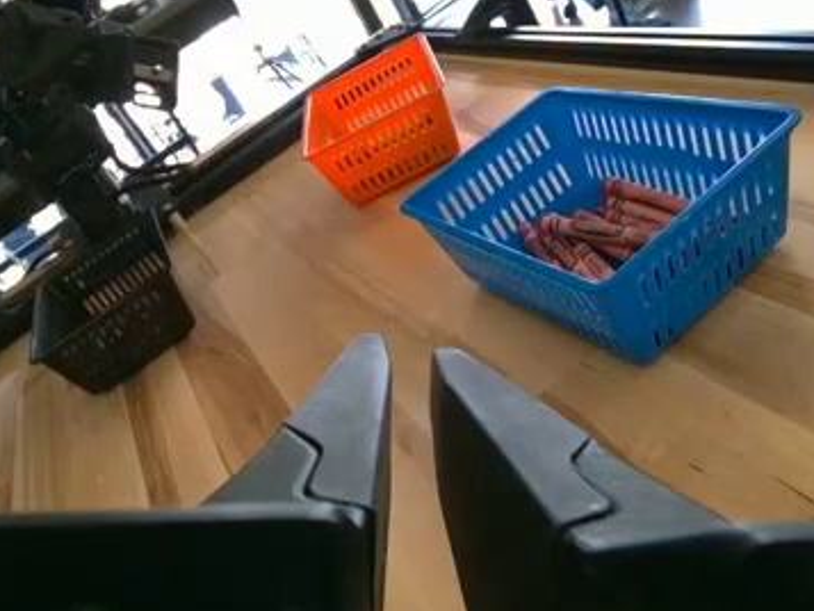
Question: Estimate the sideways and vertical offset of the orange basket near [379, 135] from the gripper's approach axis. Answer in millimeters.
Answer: Right 4 millimeters and down 54 millimeters.

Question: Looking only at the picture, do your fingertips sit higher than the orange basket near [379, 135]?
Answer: No.

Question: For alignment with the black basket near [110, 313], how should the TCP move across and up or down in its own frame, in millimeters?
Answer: Left 175 millimeters and down 158 millimeters.

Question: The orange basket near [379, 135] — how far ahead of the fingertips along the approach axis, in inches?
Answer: 16.3 inches.

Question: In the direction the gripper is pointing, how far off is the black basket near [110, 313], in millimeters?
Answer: 347 millimeters.

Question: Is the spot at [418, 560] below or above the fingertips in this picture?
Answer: Below.

